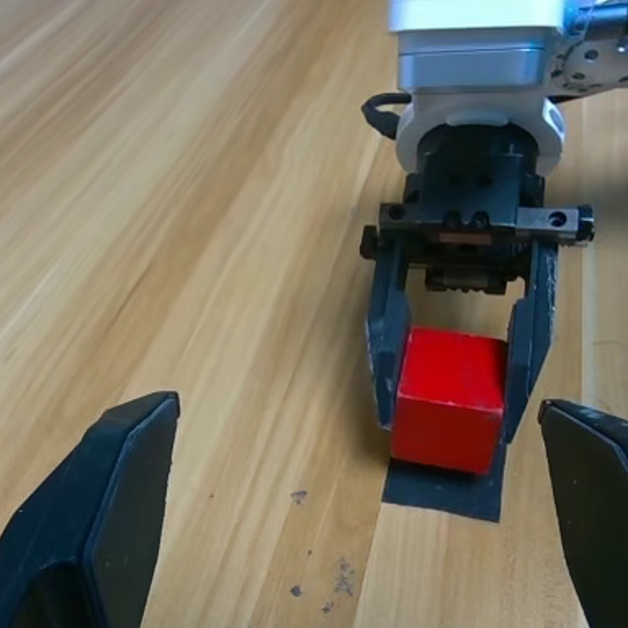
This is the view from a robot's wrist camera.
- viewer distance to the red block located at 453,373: 0.249 m
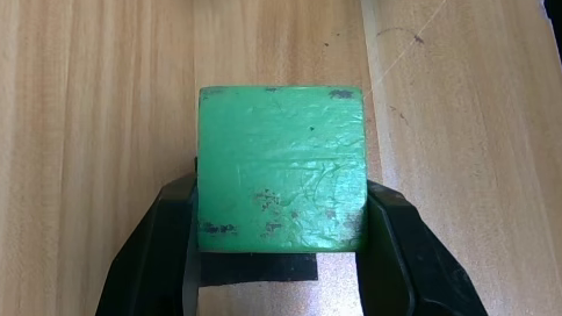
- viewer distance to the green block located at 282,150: 0.106 m
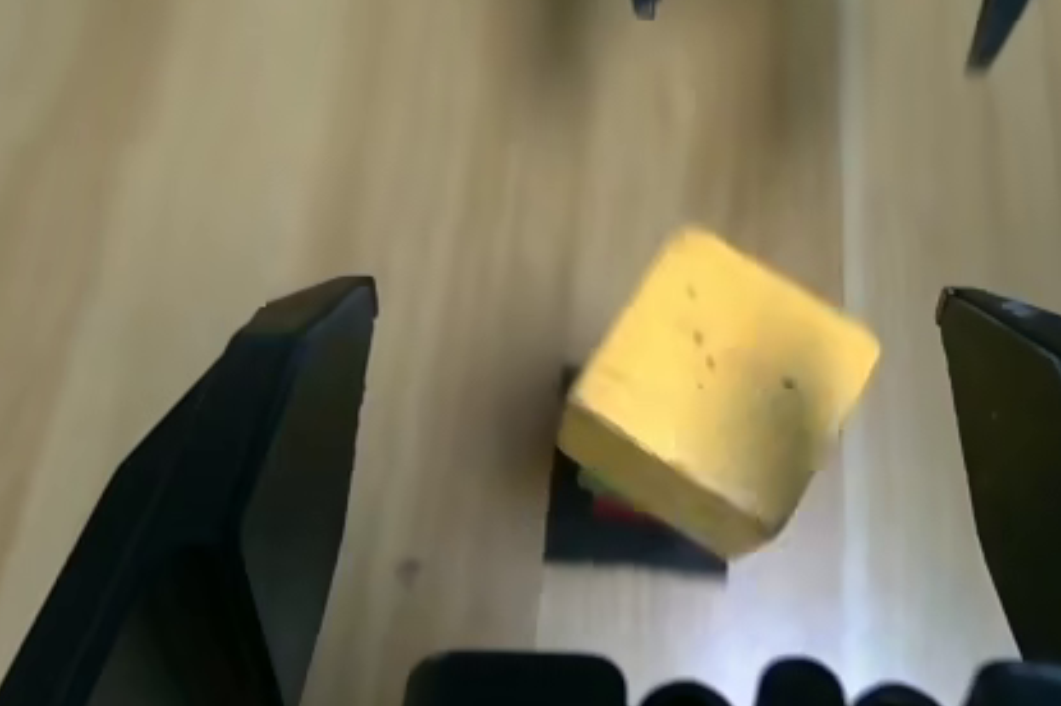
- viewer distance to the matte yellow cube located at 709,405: 0.155 m
